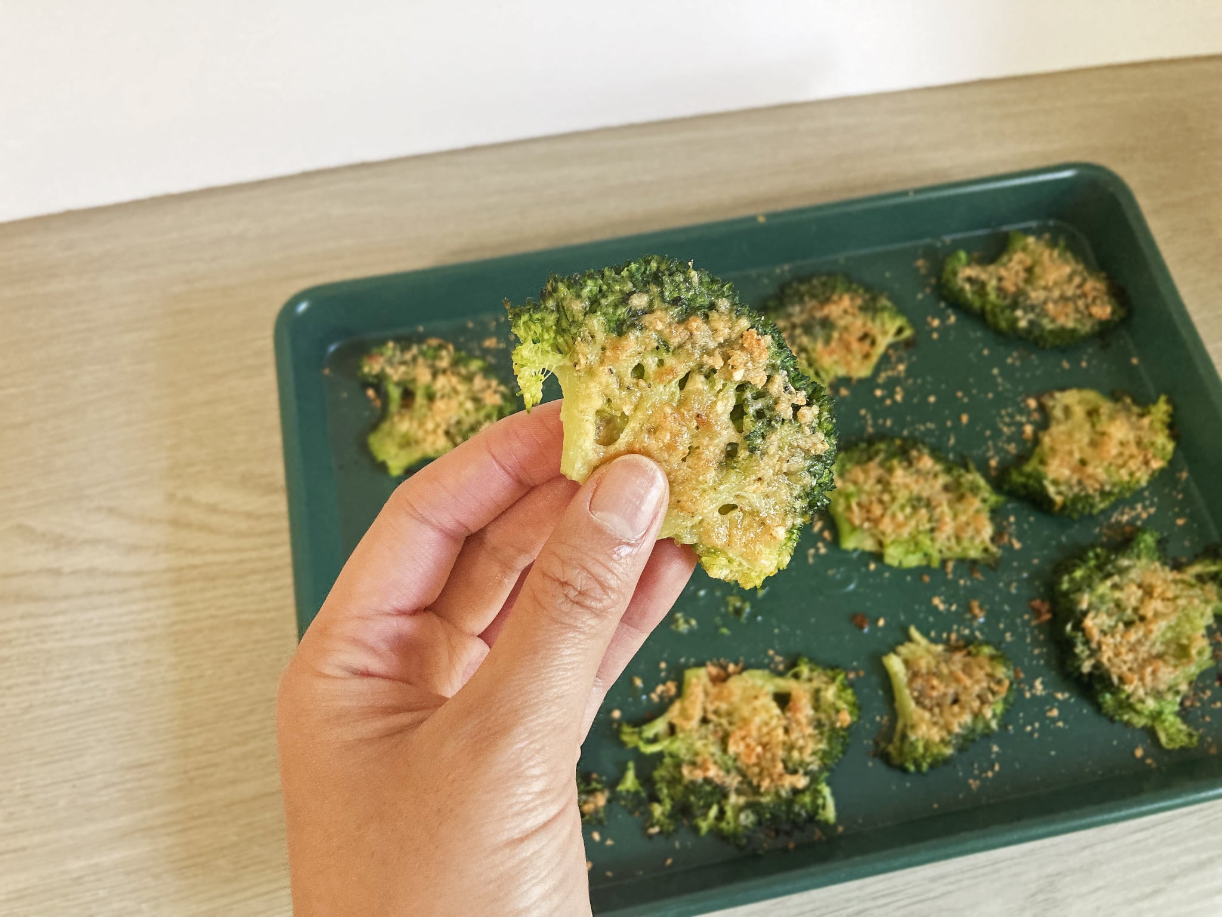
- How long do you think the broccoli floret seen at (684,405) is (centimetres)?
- Around 7.3 centimetres, longest side.
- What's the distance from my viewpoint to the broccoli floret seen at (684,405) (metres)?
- 0.220 metres.
